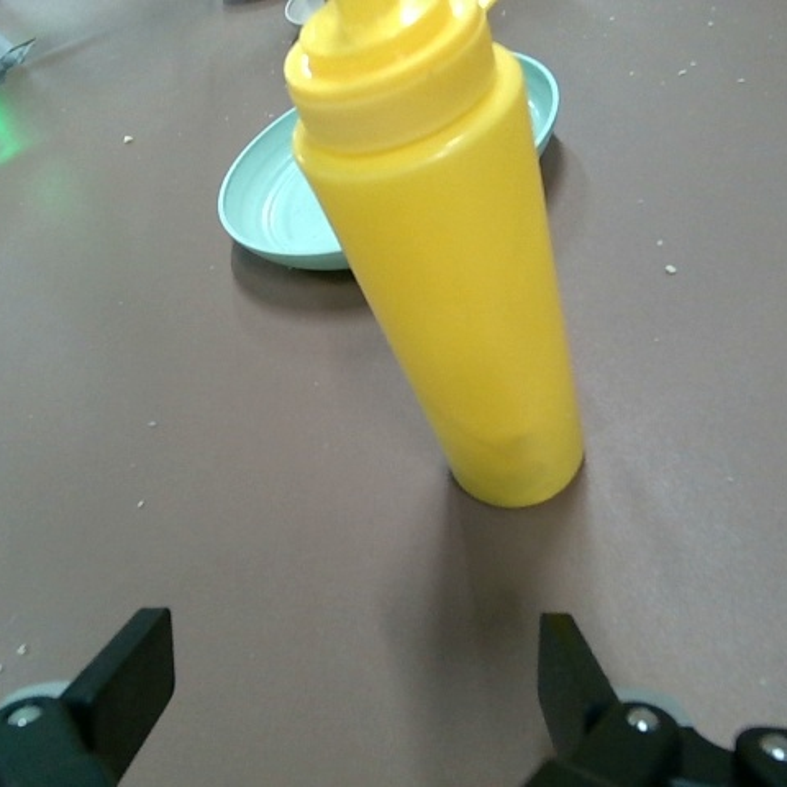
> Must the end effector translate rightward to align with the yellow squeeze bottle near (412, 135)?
Yep
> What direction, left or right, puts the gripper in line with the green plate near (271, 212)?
Left
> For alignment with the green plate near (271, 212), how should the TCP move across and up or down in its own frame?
Left: 6.6cm; up: 14.3cm
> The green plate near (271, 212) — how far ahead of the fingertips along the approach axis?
Approx. 23.0cm
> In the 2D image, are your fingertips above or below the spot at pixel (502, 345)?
Below
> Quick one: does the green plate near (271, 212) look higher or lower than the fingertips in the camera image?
Higher
